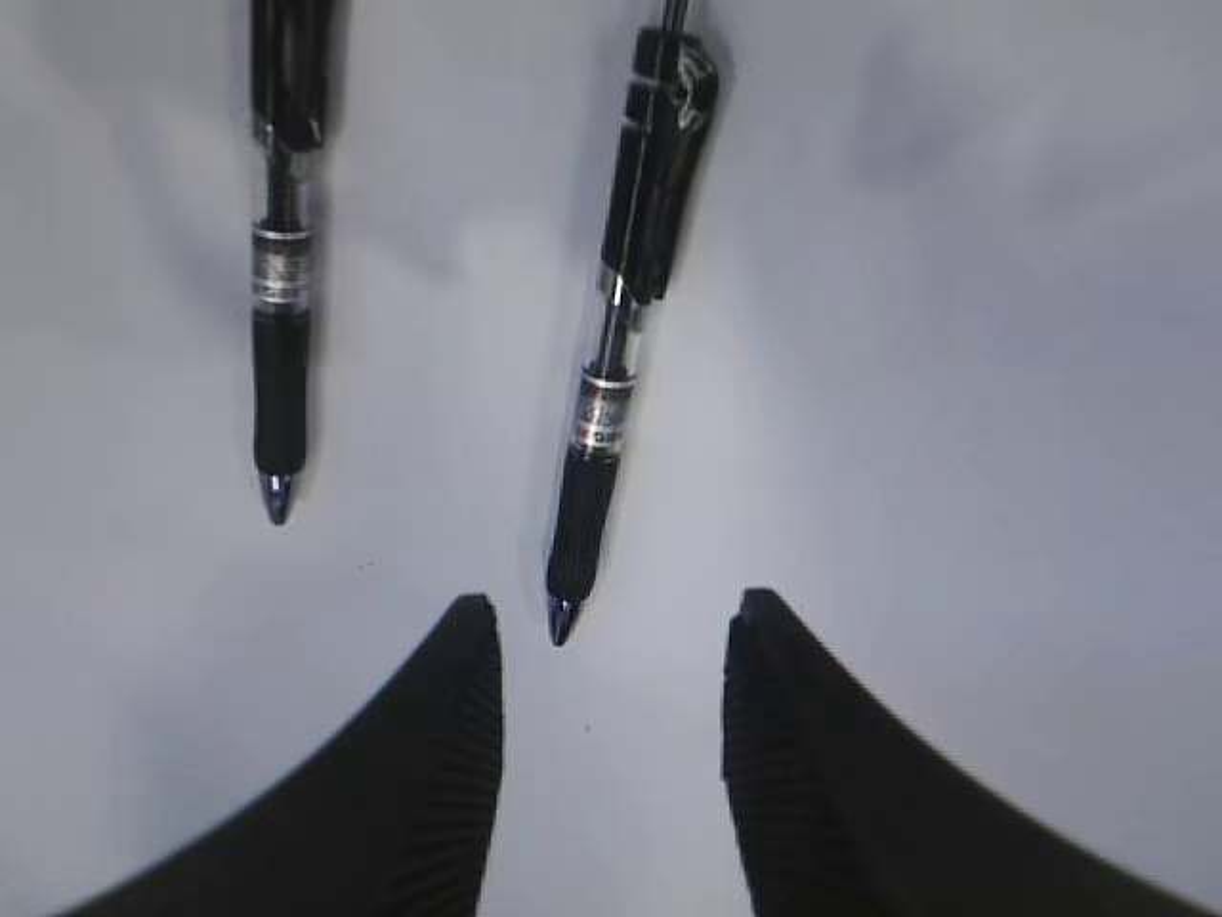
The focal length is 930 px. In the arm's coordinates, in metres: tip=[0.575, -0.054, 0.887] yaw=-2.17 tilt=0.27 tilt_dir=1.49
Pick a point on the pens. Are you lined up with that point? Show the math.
Pens: at (611, 365)
Where the gripper would land: (697, 332)
Error right in the image ≈ -0.015 m
Error up in the image ≈ -0.004 m
Image right, in the arm's axes = (cos(yaw), sin(yaw)) = (cos(-2.17), sin(-2.17)) = (-0.564, -0.826)
Image up, in the arm's axes = (-sin(yaw), cos(yaw)) = (0.826, -0.564)
Move = error right · image right + error up · image up = -0.015 · (-0.564, -0.826) + (-0.004) · (0.826, -0.564) = (0.005, 0.015) m
Goal = tip + move = (0.575, -0.054) + (0.005, 0.015) = (0.580, -0.039) m
Length of the move = √(0.005² + 0.015²) = 0.016 m
Lined up (within 0.02 m)? 0.016 < 0.02, so yes
